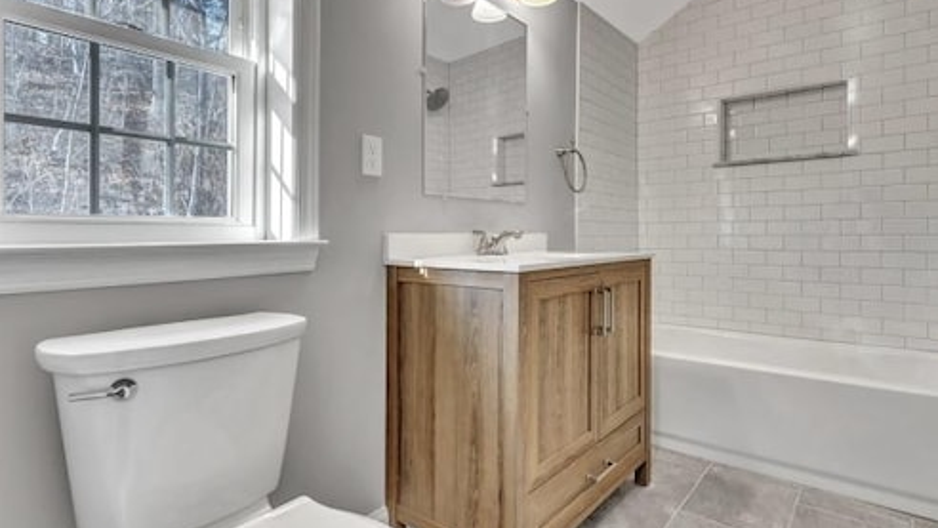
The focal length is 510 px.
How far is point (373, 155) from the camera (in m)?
1.555
